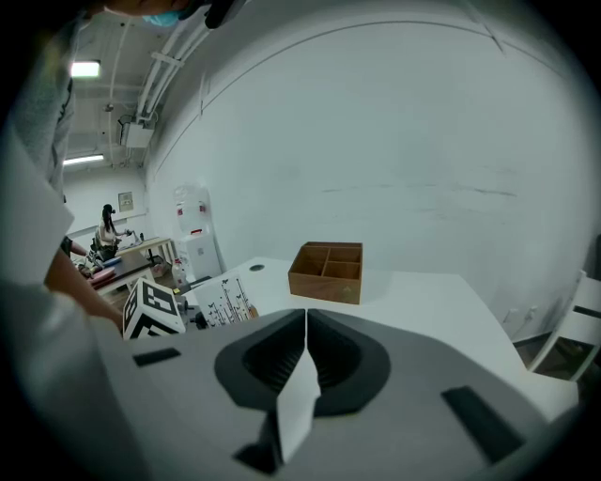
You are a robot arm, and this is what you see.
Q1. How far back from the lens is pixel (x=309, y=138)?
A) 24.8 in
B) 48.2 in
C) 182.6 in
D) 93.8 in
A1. A

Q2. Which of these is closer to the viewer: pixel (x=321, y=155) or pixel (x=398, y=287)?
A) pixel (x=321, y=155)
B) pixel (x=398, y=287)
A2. B

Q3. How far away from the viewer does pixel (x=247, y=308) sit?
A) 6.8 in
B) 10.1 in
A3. B

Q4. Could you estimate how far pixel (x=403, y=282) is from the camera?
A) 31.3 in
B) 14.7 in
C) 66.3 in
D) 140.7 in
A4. B

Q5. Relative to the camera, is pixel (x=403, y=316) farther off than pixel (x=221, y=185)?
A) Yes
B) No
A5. B

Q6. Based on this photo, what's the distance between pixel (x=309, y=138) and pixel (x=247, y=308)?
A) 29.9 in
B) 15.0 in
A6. A

